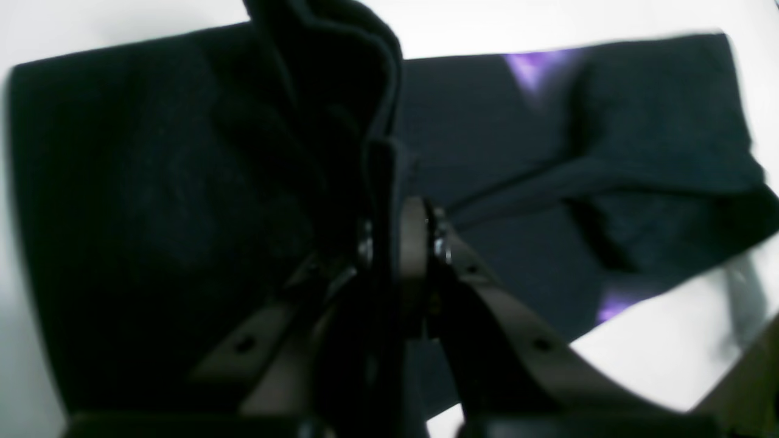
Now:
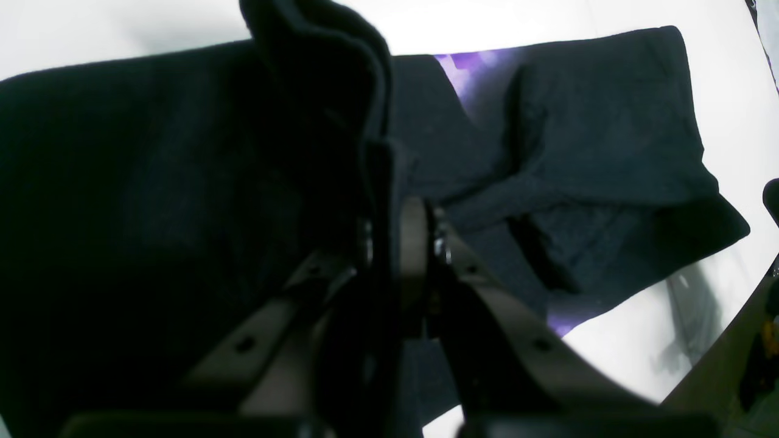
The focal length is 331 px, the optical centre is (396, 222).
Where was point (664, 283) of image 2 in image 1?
[720, 271]
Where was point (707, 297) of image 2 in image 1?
[758, 291]
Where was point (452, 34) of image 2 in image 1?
[516, 33]
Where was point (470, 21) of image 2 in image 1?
[531, 21]
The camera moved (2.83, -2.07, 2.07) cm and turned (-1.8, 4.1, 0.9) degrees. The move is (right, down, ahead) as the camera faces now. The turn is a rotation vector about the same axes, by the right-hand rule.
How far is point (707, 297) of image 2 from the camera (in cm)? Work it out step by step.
In image 1: (758, 291)
Lens distortion: too large to triangulate
Depth by eye ~ 29.5 cm
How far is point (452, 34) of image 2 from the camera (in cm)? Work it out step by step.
In image 1: (516, 33)
Lens distortion: small
Corrected for the turn = (516, 33) rotated by (1.8, -4.1, -0.9) degrees = (489, 22)
Shift in x = 489 - 452 = 37 px
Pixels from centre = 489 - 396 = 93 px
Depth = (focal length * move right - pixels from centre * move ahead) / shift = (331 * 2.83 - 93 * 2.07) / 37 = (936.73 - 192.51) / 37 = 744.22 / 37 = 20.1 cm
